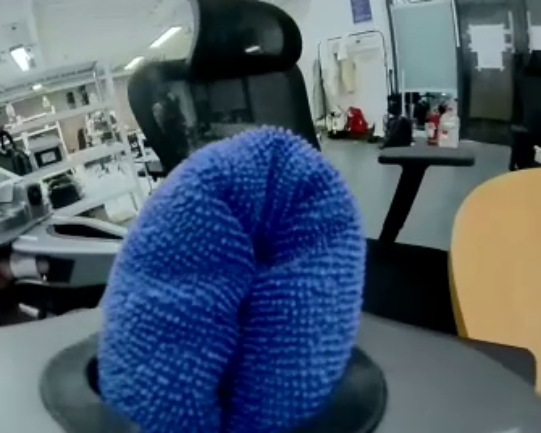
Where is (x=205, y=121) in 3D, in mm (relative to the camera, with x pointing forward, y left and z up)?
(379, 106, 159)

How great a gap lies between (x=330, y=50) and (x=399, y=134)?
5.019ft

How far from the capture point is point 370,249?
738mm

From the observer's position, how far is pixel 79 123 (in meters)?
5.03

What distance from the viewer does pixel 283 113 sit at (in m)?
0.56

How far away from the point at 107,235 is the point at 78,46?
508.7cm

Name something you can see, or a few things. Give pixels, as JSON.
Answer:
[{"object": "blue cloth", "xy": [236, 285]}]

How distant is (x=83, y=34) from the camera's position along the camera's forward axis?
8.132ft

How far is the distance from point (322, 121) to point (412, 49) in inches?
68.20

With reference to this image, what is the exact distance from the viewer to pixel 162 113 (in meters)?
0.30

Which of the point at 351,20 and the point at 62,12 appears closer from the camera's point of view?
the point at 62,12

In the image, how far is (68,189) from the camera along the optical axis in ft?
5.61

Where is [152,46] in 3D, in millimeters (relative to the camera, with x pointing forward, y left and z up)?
(3567, 2167, 3239)

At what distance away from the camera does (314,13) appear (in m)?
3.05

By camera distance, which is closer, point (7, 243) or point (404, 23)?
point (7, 243)

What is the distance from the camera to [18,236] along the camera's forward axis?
4.78 inches

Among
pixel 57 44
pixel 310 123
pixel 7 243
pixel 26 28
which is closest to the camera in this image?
pixel 7 243

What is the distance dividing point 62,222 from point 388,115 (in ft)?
11.76
